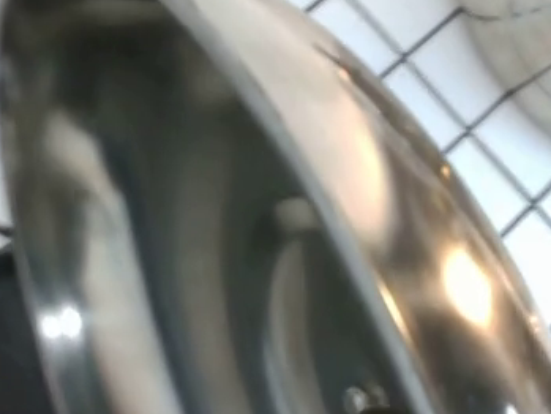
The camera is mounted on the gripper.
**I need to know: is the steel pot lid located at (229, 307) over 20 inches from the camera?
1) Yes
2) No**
2)

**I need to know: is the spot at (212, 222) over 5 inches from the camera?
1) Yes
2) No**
1)

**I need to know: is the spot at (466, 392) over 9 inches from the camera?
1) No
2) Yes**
1)

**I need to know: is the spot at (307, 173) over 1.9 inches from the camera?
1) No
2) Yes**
2)

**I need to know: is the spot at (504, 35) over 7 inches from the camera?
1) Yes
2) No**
1)

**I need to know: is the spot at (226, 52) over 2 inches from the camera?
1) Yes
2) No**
1)

